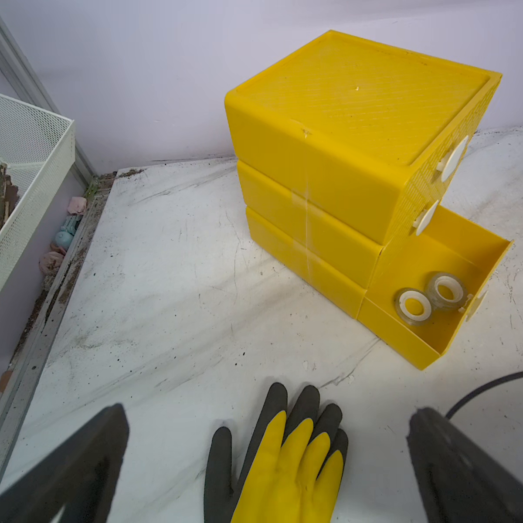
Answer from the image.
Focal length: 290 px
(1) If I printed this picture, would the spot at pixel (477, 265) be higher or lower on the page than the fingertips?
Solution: higher
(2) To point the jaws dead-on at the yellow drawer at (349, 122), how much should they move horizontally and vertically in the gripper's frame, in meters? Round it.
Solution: right 0.07 m, then up 0.07 m
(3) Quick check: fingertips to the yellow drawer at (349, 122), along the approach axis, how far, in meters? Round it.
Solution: 0.22 m
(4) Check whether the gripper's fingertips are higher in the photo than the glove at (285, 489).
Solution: yes
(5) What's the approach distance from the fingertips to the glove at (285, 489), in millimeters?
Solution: 93 mm
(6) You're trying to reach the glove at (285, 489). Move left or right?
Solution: right
